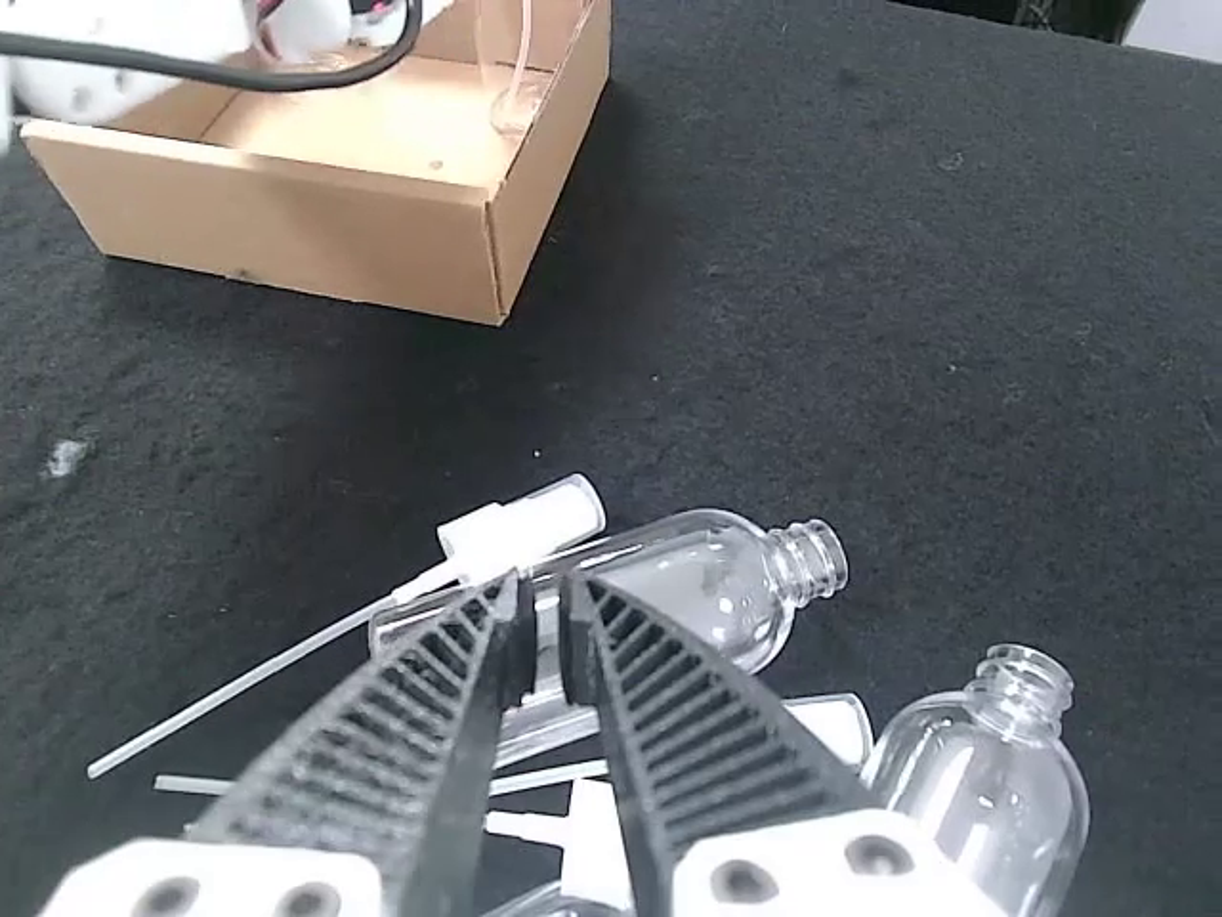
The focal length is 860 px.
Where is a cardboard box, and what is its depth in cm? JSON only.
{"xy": [379, 190], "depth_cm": 24.1}
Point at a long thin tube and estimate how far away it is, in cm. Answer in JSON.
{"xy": [430, 581], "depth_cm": 22.1}
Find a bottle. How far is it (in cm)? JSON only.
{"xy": [974, 759], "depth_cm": 17.3}
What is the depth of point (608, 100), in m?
0.339
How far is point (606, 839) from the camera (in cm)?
19.0
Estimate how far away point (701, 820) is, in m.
0.086
